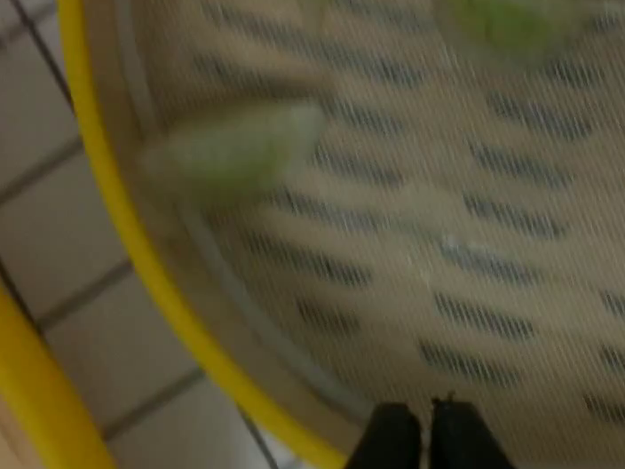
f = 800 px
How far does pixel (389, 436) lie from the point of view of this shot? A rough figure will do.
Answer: 10 cm
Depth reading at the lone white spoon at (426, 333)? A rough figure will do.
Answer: not in this picture
